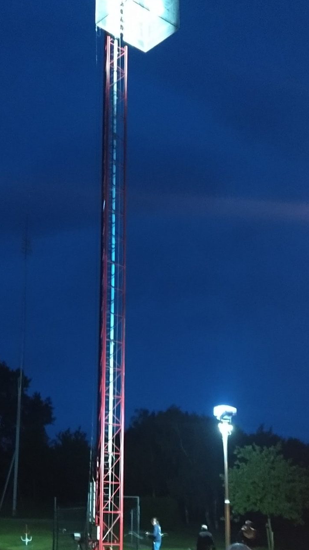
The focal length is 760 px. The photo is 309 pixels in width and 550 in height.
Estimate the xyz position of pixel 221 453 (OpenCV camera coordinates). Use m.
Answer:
(4.87, 13.08, 54.91)

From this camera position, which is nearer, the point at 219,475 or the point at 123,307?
the point at 123,307

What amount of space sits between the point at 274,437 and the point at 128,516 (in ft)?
48.0

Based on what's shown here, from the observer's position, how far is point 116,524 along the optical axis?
124 feet

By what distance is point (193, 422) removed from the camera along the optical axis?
198 feet

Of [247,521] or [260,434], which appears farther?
[260,434]

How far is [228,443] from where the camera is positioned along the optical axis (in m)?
56.8

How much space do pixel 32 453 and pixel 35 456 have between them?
62 cm

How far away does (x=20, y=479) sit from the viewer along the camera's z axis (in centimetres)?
6642

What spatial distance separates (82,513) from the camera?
3166 centimetres

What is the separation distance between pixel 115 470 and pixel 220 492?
1128 centimetres

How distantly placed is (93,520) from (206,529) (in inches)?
305

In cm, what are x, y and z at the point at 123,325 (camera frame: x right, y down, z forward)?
(-118, 198, 2900)

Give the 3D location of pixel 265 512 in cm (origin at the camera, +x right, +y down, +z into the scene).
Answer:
(535, 1142, 3598)

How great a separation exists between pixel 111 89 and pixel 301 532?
32.9 m

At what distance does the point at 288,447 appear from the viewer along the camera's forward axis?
200 ft

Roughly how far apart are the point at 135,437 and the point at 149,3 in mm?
43773

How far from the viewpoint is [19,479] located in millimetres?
66903

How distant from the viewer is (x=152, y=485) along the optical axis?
63612 millimetres

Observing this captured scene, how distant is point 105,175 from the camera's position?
99.7 feet

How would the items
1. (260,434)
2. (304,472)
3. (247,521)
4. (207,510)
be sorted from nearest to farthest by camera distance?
1. (247,521)
2. (304,472)
3. (207,510)
4. (260,434)

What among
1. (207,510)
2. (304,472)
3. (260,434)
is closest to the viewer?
(304,472)
